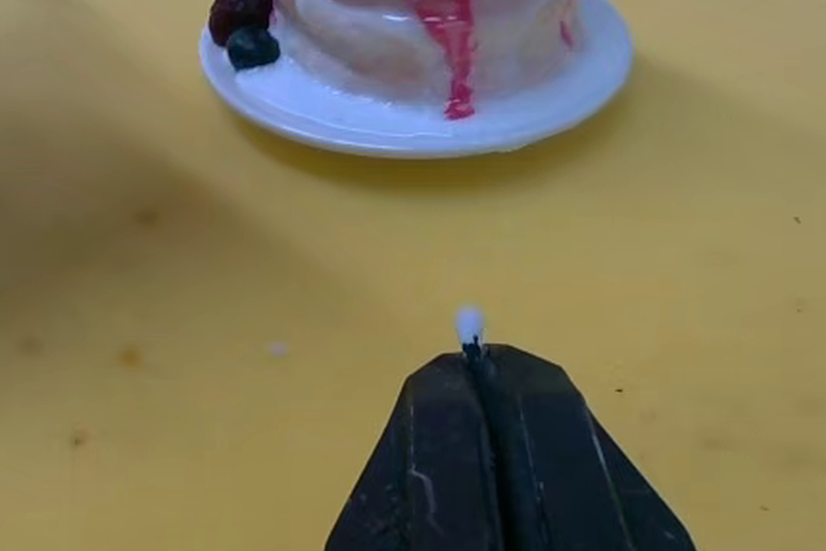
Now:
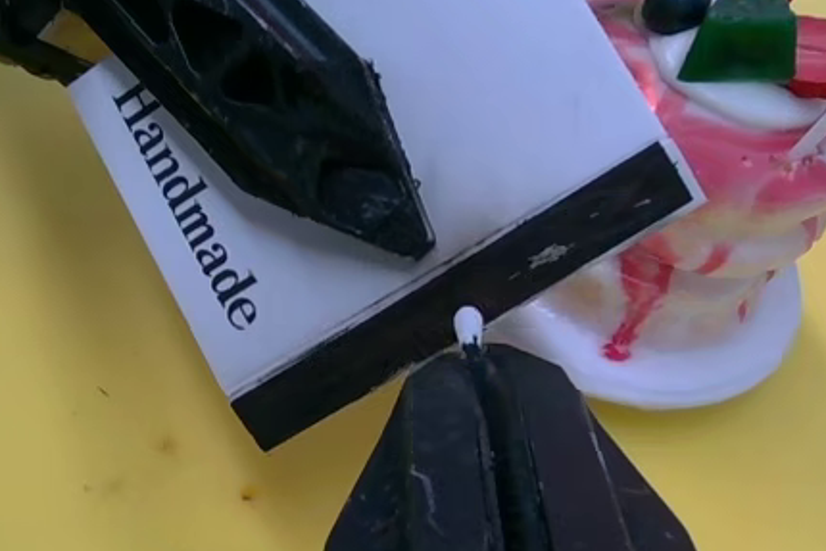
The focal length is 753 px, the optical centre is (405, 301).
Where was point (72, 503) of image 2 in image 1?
out of view
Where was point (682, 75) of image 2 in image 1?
out of view
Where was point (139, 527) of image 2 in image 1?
[16, 416]
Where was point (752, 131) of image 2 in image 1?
out of view
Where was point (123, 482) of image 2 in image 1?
out of view
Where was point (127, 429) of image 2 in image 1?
out of view
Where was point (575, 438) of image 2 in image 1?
on the gripper
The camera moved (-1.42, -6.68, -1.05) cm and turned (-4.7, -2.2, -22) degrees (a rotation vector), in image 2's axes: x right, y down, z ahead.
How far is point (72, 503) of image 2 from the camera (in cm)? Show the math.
Match in image 1: out of view, so can't triangulate
Depth: about 16.1 cm
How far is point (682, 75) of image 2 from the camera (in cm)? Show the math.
Match in image 1: out of view, so can't triangulate
Depth: about 16.4 cm
